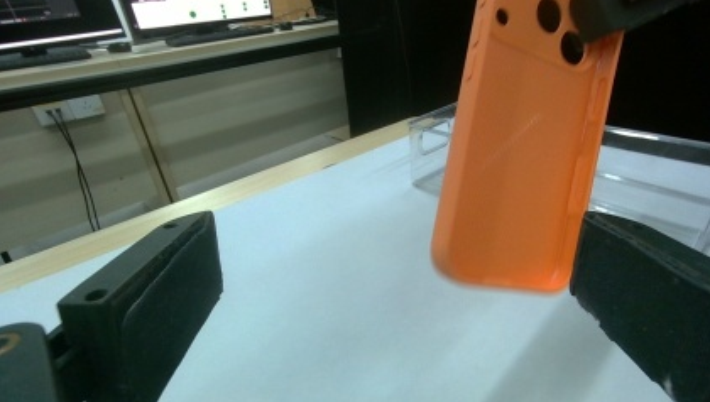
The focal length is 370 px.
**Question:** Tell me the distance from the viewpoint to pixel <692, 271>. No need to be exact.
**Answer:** That's 6 cm.

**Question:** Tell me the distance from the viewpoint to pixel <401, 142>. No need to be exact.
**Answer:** That's 52 cm.

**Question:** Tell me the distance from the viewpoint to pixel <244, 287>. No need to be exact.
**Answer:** That's 29 cm.

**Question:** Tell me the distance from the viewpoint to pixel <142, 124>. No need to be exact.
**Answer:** That's 130 cm.

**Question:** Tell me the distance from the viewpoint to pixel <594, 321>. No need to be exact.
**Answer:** That's 24 cm.

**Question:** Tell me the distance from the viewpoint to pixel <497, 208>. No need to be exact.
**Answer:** That's 16 cm.

